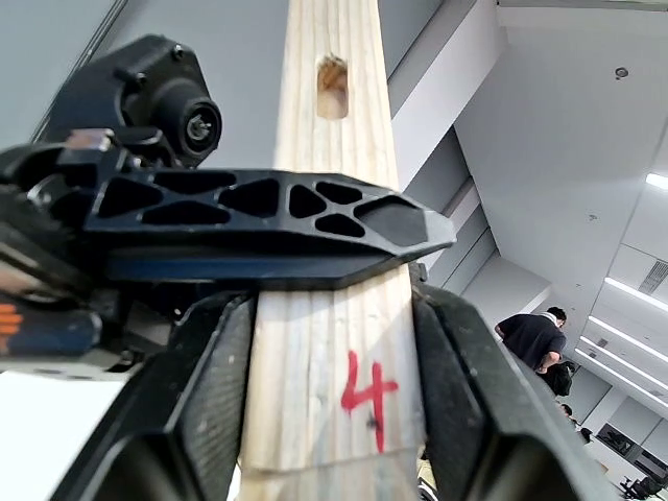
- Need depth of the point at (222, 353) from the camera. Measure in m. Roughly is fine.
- roughly 0.07 m
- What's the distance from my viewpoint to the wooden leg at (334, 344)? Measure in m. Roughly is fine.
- roughly 0.08 m
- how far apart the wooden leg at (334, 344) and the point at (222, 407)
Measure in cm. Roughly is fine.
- roughly 3 cm
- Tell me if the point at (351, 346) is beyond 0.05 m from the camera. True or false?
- true
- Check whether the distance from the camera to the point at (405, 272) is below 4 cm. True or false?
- false
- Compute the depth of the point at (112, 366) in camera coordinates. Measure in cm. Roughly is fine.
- roughly 10 cm
